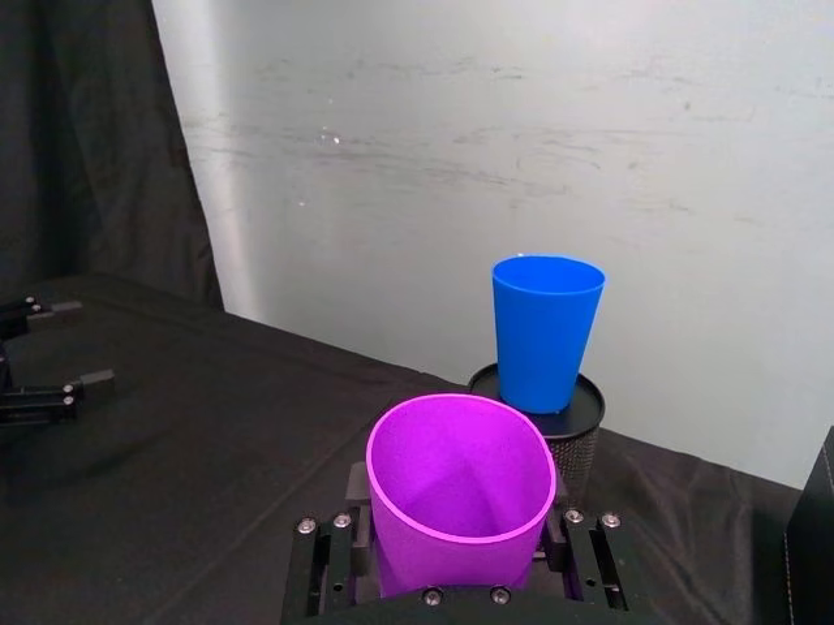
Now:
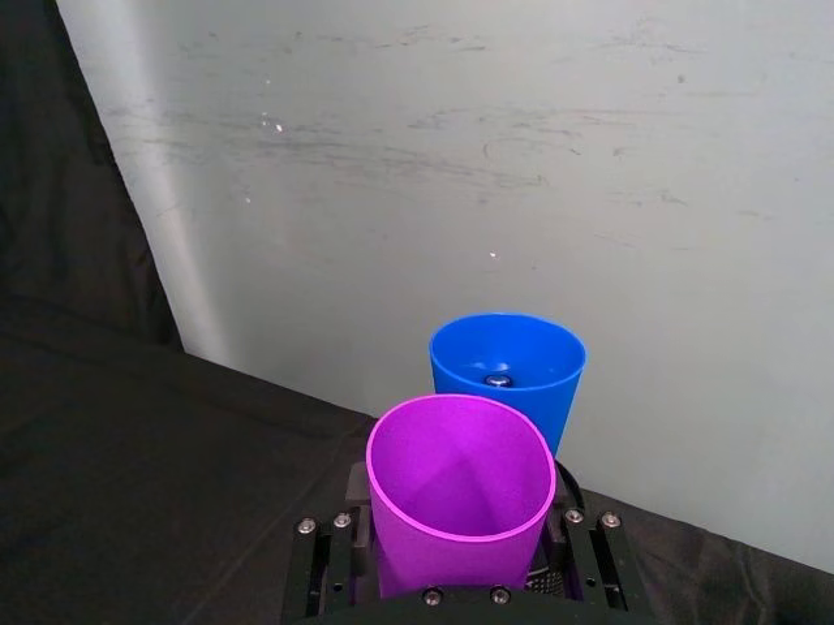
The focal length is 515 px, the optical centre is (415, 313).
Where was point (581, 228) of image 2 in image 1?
[600, 231]
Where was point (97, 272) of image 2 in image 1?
[164, 261]
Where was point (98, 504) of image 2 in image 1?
[199, 421]
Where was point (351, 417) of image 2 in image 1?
[400, 369]
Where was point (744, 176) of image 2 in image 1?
[740, 187]
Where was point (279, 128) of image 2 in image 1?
[336, 140]
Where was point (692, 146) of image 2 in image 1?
[696, 162]
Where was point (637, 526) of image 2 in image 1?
[643, 453]
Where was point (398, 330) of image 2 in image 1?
[430, 323]
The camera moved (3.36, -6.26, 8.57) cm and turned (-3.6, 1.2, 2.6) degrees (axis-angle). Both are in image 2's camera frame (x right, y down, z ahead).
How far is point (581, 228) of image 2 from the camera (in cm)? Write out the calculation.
Same point in image 1: (600, 231)
Lens distortion: small
Corrected for the turn = (600, 231) rotated by (3.6, -1.2, -2.6) degrees = (585, 190)
Shift in y = 190 - 228 = -38 px
Pixels from centre = 190 - 313 = -123 px
Depth = (focal length * move down - pixels from centre * move ahead) / shift = (515 * (-6.26) - (-123) * 8.57) / (-38) = (-3223.9 - (-1054.11)) / (-38) = -2169.79 / (-38) = 57.1 cm
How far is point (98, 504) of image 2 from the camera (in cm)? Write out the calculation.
Same point in image 1: (199, 421)
Lens distortion: small
Corrected for the turn = (199, 421) rotated by (3.6, -1.2, -2.6) degrees = (193, 398)
Shift in y = 398 - 504 = -106 px
Pixels from centre = 398 - 313 = 85 px
Depth = (focal length * move down - pixels from centre * move ahead) / shift = (515 * (-6.26) - 85 * 8.57) / (-106) = (-3223.9 - 728.45) / (-106) = -3952.35 / (-106) = 37.3 cm
